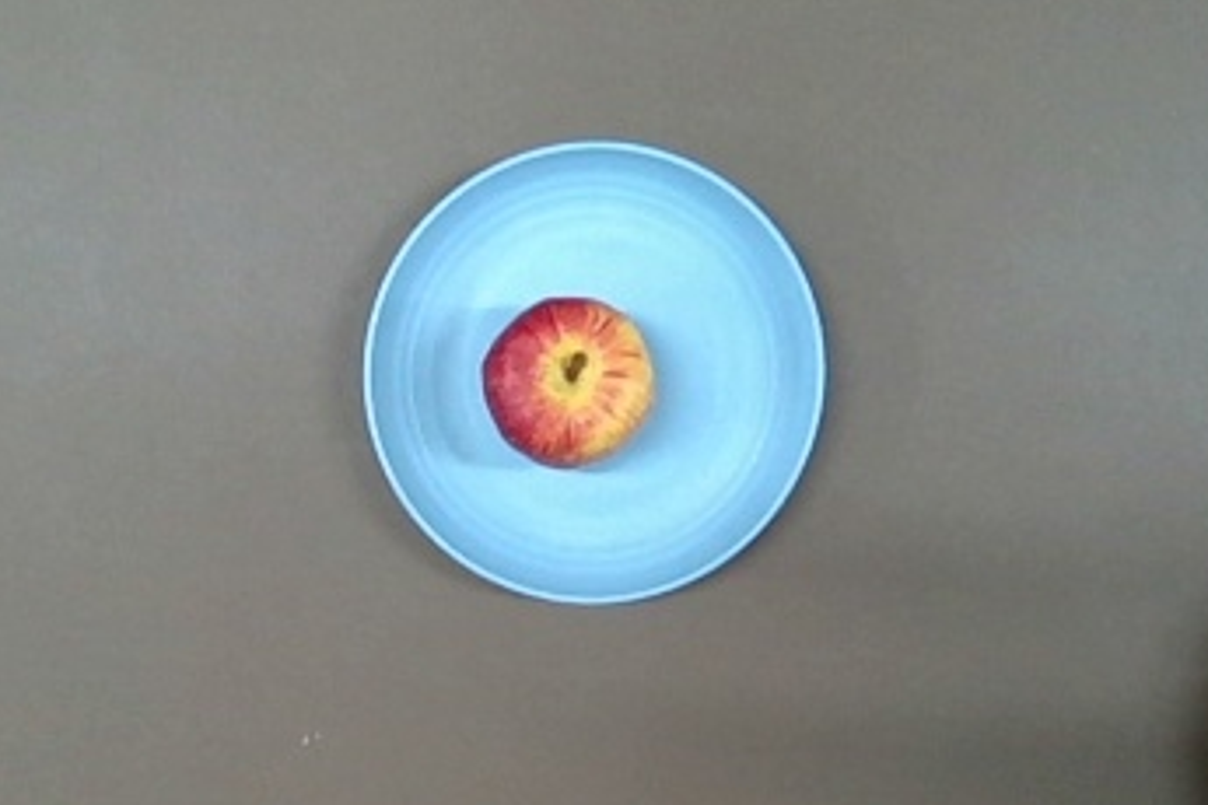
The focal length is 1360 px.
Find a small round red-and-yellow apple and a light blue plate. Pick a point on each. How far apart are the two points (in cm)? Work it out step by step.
Small round red-and-yellow apple: pixel (565, 369), depth ≈ 55.0 cm
Light blue plate: pixel (635, 229), depth ≈ 59.7 cm
Difference in the image plane ≈ 7.6 cm
Depth difference = 59.7 − 55.0 = 4.7 cm
Total distance = √(difference in the image plane² + depth difference²) = √(7.6² + 4.7²) = 8.9 cm
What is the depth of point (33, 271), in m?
0.617
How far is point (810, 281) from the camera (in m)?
0.605
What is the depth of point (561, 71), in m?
0.598
